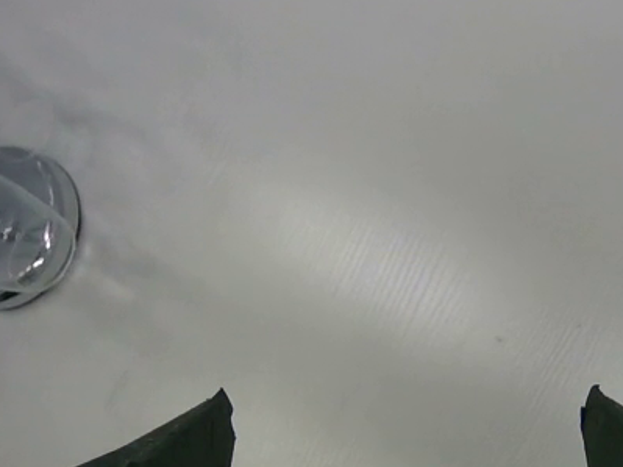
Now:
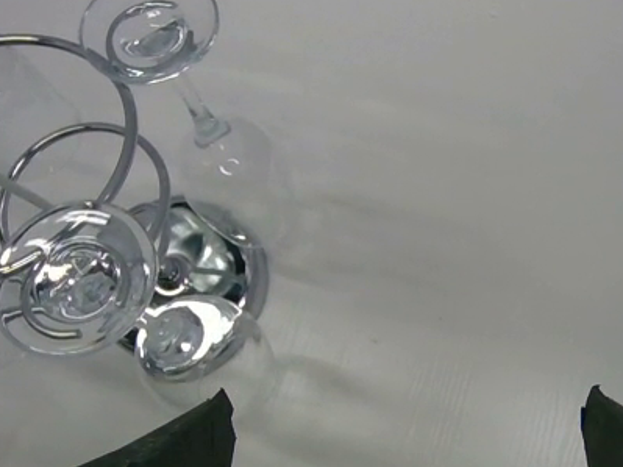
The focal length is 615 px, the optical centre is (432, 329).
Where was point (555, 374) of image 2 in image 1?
out of view
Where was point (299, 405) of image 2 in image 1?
[407, 395]
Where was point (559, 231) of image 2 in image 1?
out of view
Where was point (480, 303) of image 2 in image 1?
out of view
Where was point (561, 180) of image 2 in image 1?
out of view
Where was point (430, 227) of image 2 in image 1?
[584, 215]
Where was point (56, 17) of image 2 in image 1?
out of view
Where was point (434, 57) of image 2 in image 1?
out of view
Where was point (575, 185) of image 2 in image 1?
out of view
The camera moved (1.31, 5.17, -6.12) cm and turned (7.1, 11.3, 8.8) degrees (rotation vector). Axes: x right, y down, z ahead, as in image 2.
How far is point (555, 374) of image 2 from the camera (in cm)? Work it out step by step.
Same point in image 1: out of view, so can't triangulate
Depth by eye: about 49.1 cm
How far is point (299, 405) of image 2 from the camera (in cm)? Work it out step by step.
Same point in image 1: (407, 395)
Lens distortion: small
Without the rotation = (407, 395) rotated by (-7.1, -11.3, -8.8) degrees = (298, 489)
Disparity in y = 489 - 405 = 84 px
Pixels from centre = 489 - 329 = 160 px
Depth = (focal length * move down - pixels from centre * move ahead) / disparity = (615 * 5.17 - 160 * (-6.12)) / 84 = (3179.55 - (-979.2)) / 84 = 4158.75 / 84 = 49.5 cm
